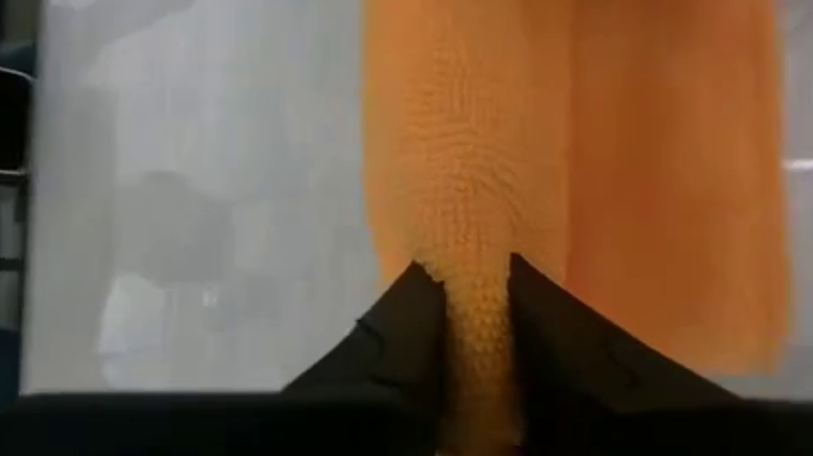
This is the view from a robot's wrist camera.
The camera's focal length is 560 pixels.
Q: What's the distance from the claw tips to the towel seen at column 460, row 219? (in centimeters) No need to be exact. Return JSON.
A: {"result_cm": 2}
